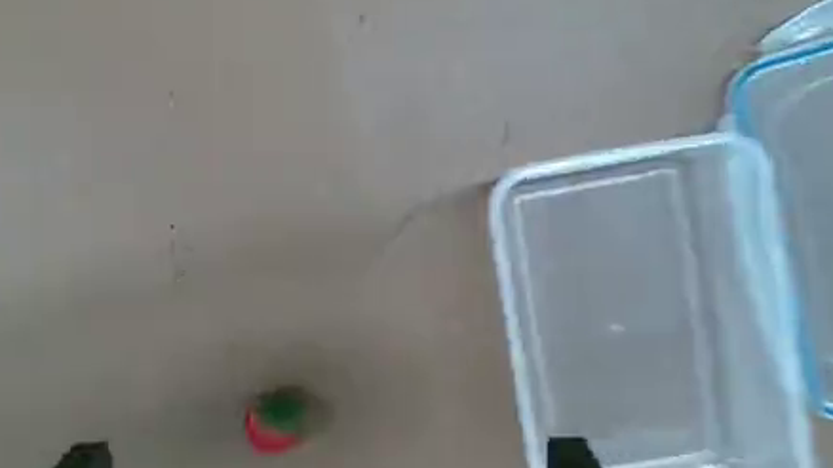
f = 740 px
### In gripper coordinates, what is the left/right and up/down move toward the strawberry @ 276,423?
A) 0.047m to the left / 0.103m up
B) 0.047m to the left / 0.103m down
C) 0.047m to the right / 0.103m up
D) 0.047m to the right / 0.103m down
B

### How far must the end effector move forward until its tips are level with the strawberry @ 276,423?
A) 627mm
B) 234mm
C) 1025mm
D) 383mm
B

